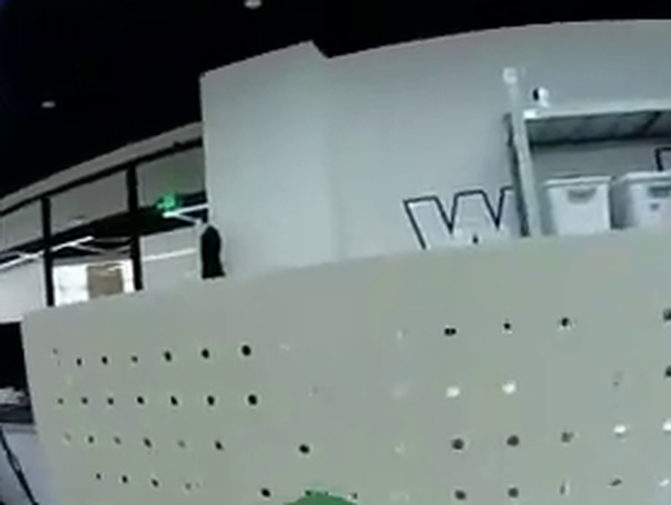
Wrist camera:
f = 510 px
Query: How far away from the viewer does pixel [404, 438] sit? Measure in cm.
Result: 22.7
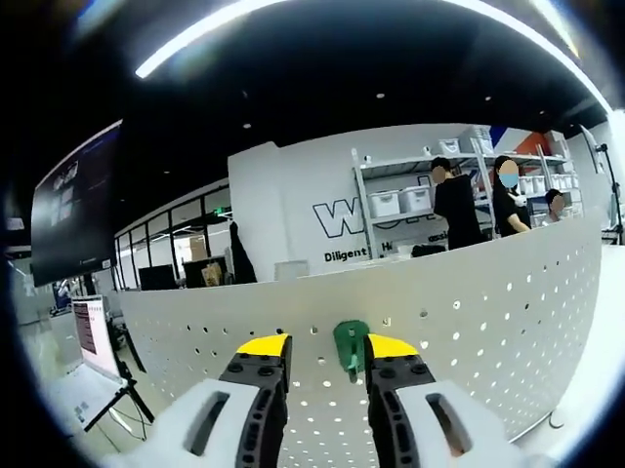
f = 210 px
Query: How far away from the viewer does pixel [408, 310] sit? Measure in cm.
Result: 12.3
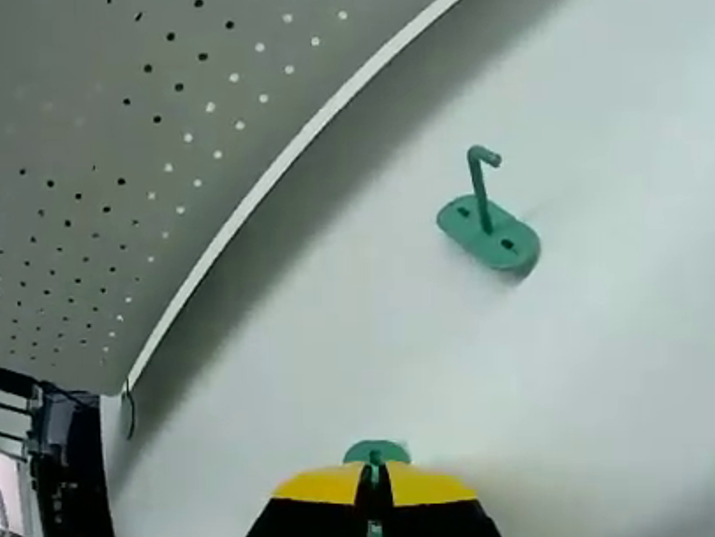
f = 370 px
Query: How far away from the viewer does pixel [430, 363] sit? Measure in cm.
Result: 14.2
